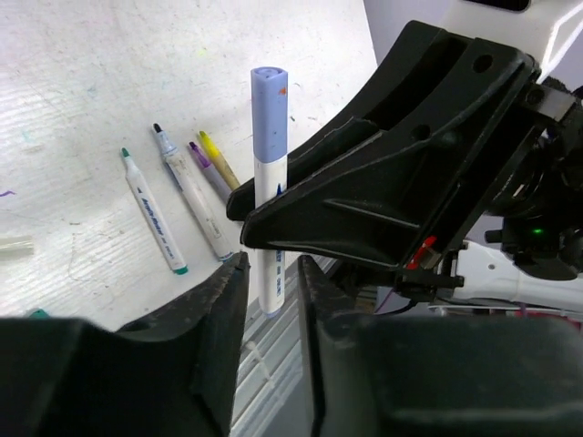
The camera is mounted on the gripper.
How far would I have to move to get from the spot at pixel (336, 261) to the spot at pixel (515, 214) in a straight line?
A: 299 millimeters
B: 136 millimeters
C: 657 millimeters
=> A
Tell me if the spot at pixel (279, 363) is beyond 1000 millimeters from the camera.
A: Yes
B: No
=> B
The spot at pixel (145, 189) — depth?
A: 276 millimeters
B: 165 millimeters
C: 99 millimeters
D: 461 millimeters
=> A
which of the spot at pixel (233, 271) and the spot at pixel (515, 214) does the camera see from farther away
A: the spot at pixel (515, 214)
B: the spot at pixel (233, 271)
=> A
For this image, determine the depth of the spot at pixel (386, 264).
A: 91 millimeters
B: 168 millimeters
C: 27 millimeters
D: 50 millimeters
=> B
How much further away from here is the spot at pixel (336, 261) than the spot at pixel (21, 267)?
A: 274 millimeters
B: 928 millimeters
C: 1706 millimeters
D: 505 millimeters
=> A
